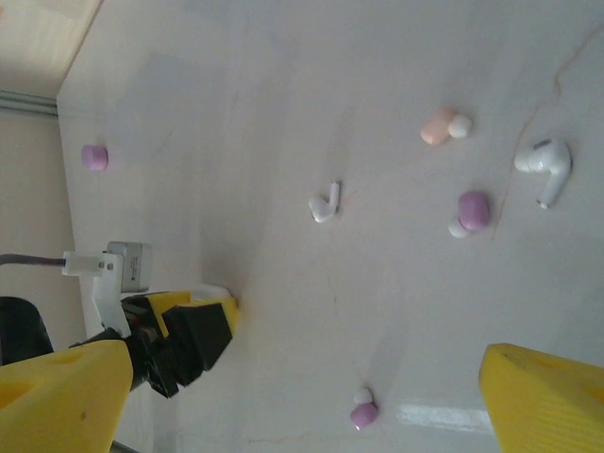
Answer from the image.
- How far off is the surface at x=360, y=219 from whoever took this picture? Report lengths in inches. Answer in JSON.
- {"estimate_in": 10.3}
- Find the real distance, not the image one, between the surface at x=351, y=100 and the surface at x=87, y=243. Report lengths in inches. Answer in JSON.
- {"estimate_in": 24.9}
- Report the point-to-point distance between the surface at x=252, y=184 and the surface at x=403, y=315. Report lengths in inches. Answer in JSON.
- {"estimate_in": 7.1}
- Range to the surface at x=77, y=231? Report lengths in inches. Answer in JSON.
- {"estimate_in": 29.1}
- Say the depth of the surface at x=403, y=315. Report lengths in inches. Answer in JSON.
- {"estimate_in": 9.5}
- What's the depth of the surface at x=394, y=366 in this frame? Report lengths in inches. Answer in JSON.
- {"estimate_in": 9.8}
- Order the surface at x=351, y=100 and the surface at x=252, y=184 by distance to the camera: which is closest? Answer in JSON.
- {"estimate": "surface at x=351, y=100"}
